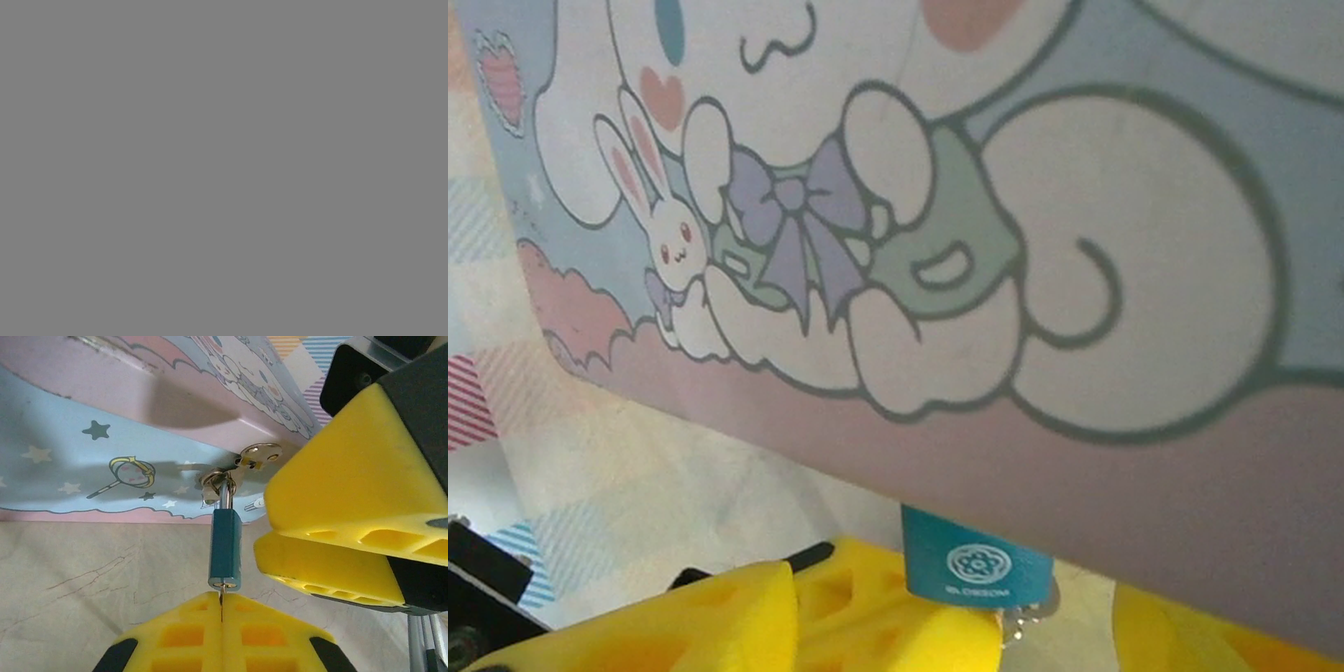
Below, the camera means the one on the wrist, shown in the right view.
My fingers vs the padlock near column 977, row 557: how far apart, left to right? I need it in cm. Right 0.4 centimetres.
